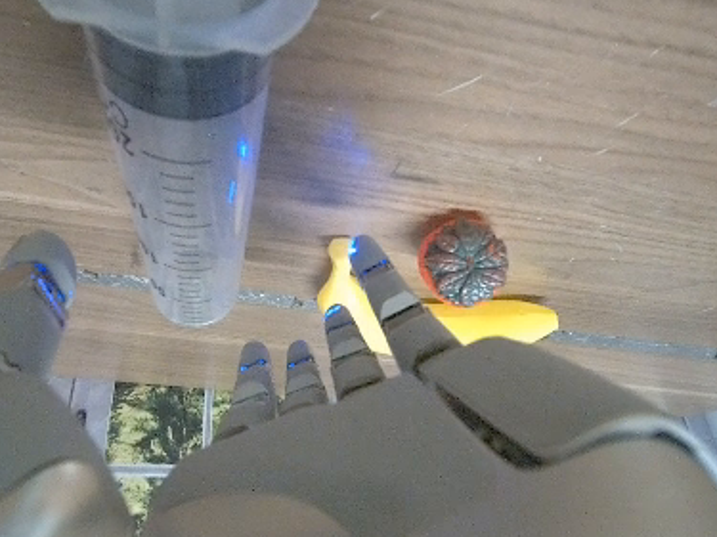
Which one's further back, pixel 325,283 or pixel 92,157?
=> pixel 325,283
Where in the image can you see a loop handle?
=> Not visible
Straight-line distance, pixel 79,77 to pixel 689,163? (Unit: inches) Digits only.
=> 9.7
Give a pixel on a banana, and its distance along the optical axis in inches.
=> 492,314, 12.0 inches
